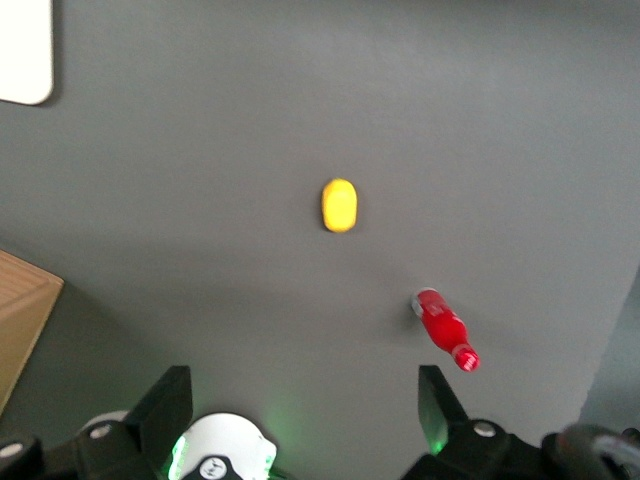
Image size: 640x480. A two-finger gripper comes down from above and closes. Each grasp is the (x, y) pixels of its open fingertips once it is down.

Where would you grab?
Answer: [[440, 361], [474, 332]]

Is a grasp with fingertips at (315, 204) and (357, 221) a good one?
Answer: Yes

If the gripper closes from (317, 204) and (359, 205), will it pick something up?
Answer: Yes

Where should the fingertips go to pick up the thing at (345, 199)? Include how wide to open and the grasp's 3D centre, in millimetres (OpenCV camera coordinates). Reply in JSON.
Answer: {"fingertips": [[316, 204], [360, 203]], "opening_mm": 69, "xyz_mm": [21, -56, 595]}

